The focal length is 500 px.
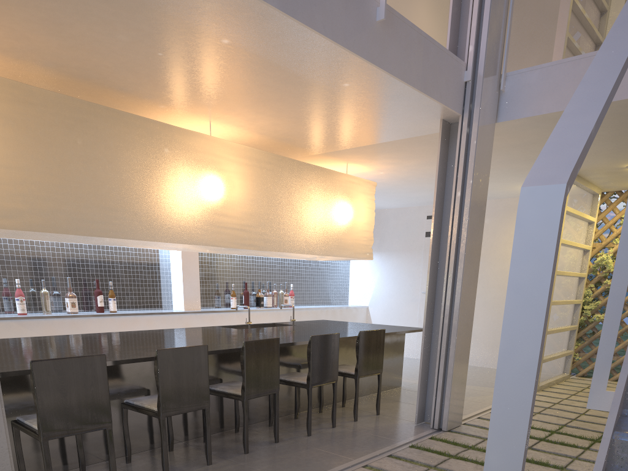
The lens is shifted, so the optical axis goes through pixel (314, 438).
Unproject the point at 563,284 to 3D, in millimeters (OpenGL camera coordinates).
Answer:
(1564, 967, -3167)

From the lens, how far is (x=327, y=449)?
1.95m

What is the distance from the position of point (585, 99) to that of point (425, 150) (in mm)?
2427

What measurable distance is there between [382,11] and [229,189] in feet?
2.98

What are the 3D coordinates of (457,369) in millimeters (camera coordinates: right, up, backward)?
(617, 296, -2164)

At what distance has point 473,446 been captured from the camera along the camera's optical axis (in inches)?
79.2

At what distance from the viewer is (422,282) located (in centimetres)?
421

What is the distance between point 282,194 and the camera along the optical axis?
2.36 meters

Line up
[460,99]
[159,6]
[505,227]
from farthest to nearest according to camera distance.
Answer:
[505,227] > [460,99] > [159,6]

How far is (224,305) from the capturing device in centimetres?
366

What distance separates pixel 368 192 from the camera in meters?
2.83

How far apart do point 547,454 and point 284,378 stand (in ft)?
3.58

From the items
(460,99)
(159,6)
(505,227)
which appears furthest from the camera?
(505,227)

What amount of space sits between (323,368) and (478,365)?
2361 millimetres

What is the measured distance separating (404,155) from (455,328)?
1048 mm

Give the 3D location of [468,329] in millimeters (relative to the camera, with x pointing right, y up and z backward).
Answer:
(664, 469, -2163)

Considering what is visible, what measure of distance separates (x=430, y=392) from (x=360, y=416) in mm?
353

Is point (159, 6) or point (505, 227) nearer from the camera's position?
point (159, 6)

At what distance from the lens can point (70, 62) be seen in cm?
151

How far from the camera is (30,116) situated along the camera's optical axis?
5.06ft

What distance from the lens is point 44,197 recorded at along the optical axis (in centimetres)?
162

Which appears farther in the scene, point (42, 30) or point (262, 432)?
point (262, 432)

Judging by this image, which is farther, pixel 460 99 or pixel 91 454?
pixel 460 99
